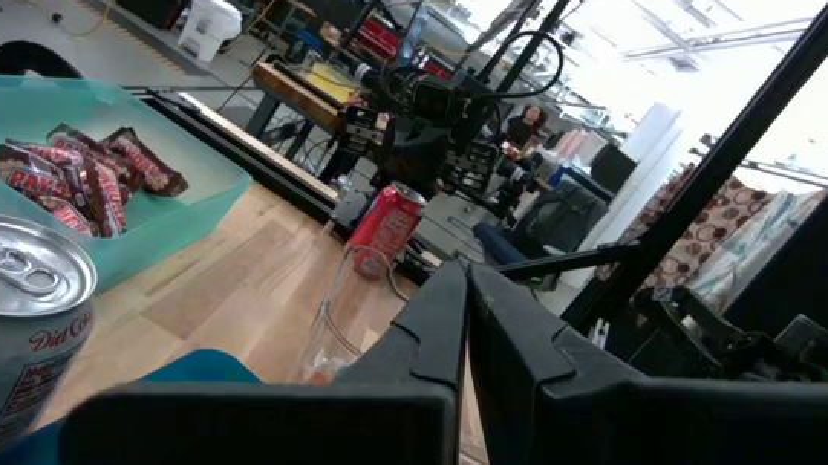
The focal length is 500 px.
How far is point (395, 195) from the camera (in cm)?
62.8
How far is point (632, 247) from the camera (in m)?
0.737
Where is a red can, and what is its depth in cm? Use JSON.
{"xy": [392, 219], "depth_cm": 63.1}
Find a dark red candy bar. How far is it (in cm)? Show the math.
Location: (164, 181)
Endpoints: (112, 134), (176, 194)
Apparent size = √((176 - 112)² + (194 - 134)²) = 88 px
True size ≈ 9.1 cm
Depth = focal length · true size / apparent size = 500 · 9.1 / 88 = 51.7 cm
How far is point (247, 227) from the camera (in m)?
0.583
